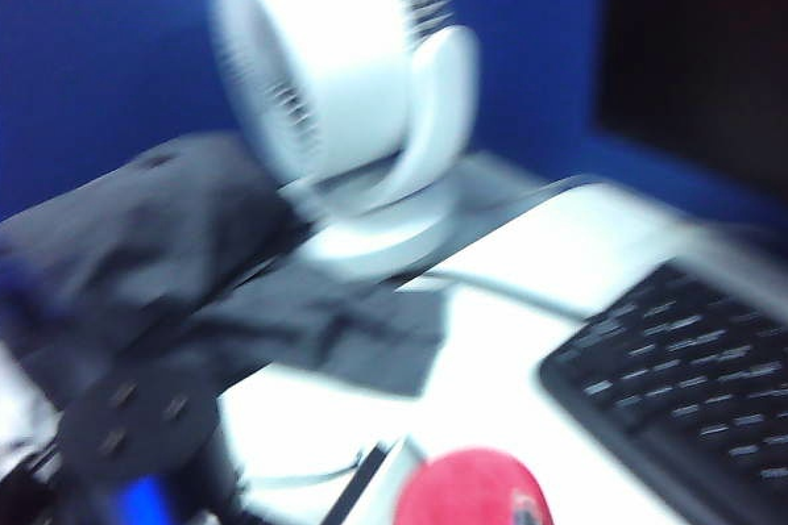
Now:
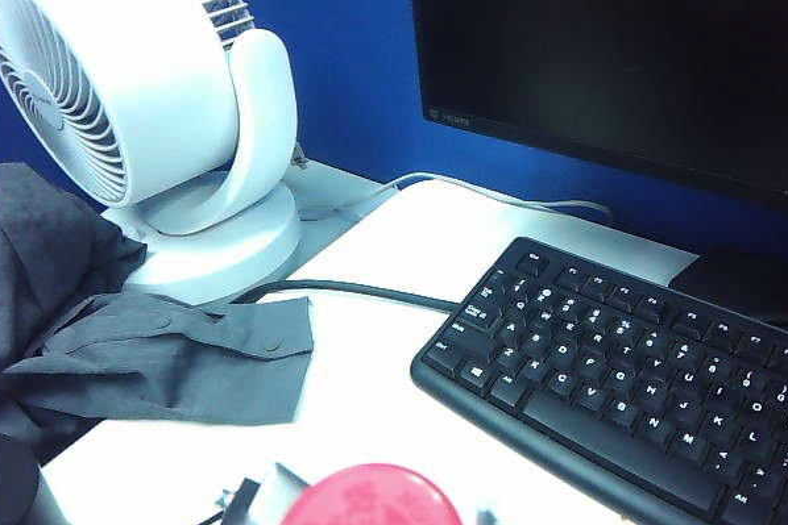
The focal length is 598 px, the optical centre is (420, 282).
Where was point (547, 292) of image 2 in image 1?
[690, 320]
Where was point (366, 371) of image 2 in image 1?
[493, 365]
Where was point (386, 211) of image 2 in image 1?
[540, 213]
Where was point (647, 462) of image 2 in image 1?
[761, 510]
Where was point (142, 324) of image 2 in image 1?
[308, 289]
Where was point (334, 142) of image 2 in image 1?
[499, 139]
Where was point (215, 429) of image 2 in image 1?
[353, 391]
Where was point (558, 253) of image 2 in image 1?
[711, 280]
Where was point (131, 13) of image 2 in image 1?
[335, 17]
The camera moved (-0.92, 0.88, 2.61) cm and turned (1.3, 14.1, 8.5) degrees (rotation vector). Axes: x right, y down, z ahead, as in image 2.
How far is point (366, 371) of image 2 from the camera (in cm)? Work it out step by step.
In image 1: (493, 365)
Lens distortion: small
With the camera's turn undone = (493, 365) rotated by (-1.3, -14.1, -8.5) degrees = (358, 378)
Disparity in x = 358 - 366 = -8 px, too small to triangulate
Depth ≈ 41.7 cm
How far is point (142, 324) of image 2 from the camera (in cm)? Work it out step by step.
In image 1: (308, 289)
Lens distortion: small
With the camera's turn undone = (308, 289) rotated by (-1.3, -14.1, -8.5) degrees = (149, 333)
Disparity in y = 333 - 324 = 9 px, too small to triangulate
Depth ≈ 40.9 cm
